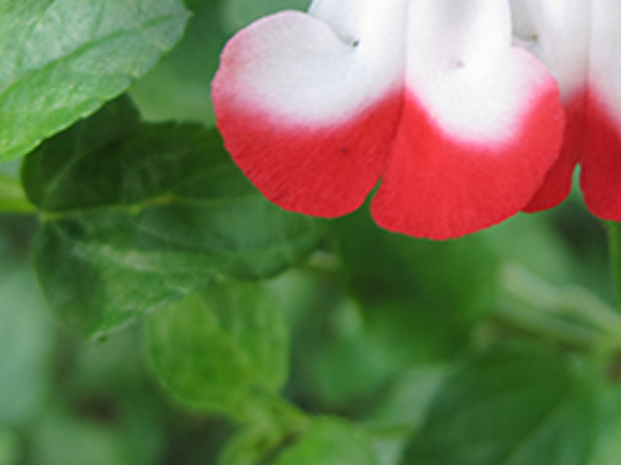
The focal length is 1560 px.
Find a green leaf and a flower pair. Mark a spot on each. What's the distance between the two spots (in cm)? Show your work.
Green leaf: pixel (149, 219), depth ≈ 10.0 cm
Flower pair: pixel (489, 48), depth ≈ 8.9 cm
Gap in the image plane ≈ 2.5 cm
Depth gap = 10.0 - 8.9 = 1.1 cm
Total distance = sqrt(gap in the image plane^2 + depth gap^2) = sqrt(2.5^2 + 1.1^2) = 2.7 cm
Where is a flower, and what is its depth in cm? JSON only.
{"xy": [396, 55], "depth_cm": 9.2}
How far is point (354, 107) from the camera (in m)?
0.09
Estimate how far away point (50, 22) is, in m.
0.10
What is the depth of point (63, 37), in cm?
9.6
